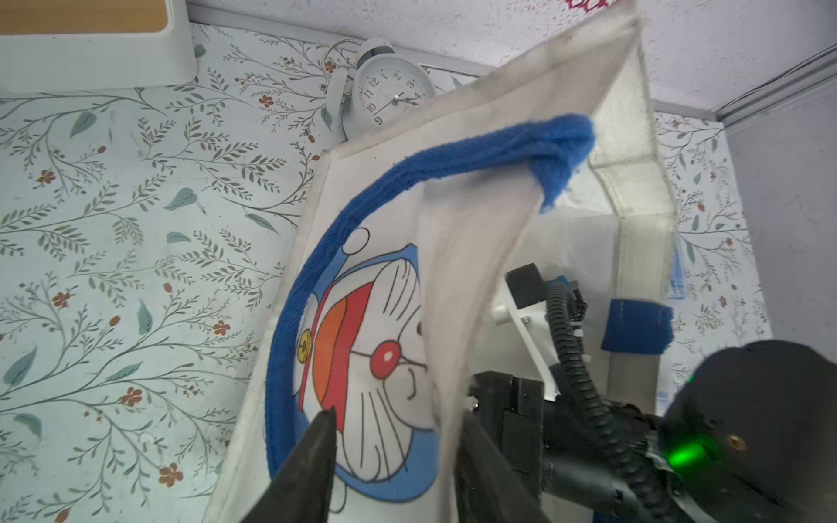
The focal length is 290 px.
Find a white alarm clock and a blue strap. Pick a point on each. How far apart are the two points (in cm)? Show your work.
White alarm clock: at (390, 86), depth ≈ 33.6 cm
Blue strap: at (556, 142), depth ≈ 8.1 cm
Difference across the image ≈ 16.5 cm
Depth difference = 33.6 − 8.1 = 25.5 cm
Distance = √(difference across the image² + depth difference²) = √(16.5² + 25.5²) = 30.4 cm
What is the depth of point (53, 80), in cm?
28.2
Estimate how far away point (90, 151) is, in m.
0.296
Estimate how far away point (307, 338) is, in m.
0.170
